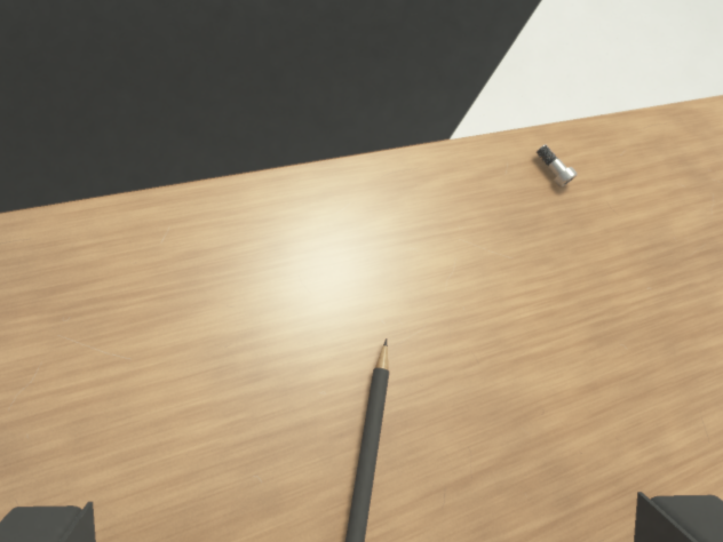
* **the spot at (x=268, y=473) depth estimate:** 9 in
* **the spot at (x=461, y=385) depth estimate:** 10 in
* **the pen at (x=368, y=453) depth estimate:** 9 in
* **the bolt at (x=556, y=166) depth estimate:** 13 in
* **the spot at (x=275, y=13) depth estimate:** 24 in
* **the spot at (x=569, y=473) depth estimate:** 10 in
